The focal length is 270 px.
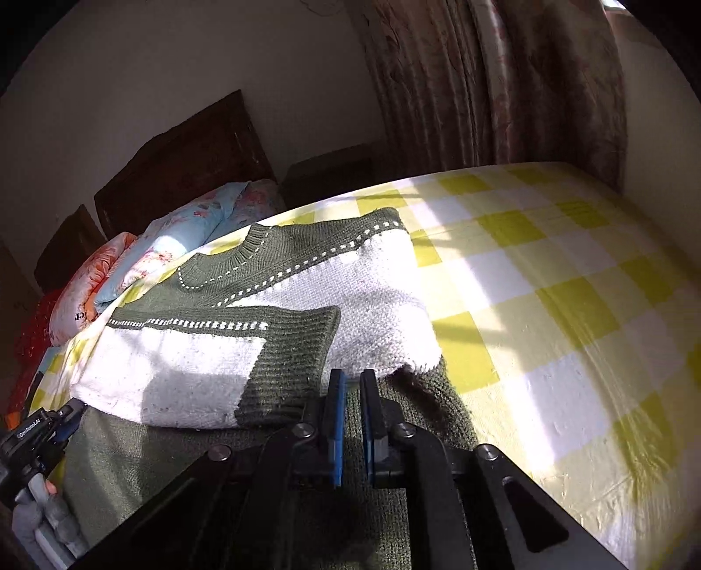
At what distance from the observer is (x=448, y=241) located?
0.232 metres

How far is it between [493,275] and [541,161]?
35.0cm

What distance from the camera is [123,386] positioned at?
0.187 m

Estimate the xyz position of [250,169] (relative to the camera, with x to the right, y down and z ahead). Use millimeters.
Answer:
(-599, -833, 1426)

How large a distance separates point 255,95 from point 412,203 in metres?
1.560

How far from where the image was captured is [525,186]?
0.272m

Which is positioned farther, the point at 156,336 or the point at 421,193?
the point at 421,193

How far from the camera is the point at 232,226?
100.9 centimetres

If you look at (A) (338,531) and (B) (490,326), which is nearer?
(A) (338,531)

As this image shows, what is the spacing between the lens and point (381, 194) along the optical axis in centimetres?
33.2

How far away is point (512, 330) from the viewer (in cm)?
15.5

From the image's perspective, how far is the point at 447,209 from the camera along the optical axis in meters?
0.271

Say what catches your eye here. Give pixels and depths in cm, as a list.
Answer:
- green-and-white knit sweater (271, 333): 17.5 cm
- checked bedspread (569, 279): 16.3 cm

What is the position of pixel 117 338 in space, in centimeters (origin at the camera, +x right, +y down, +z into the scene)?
(-29.6, 4.2, 25.0)

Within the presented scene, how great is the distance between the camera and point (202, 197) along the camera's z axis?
3.678 ft

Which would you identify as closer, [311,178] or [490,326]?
[490,326]

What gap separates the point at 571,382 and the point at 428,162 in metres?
0.967

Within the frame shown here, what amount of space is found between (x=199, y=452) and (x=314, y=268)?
0.170 metres
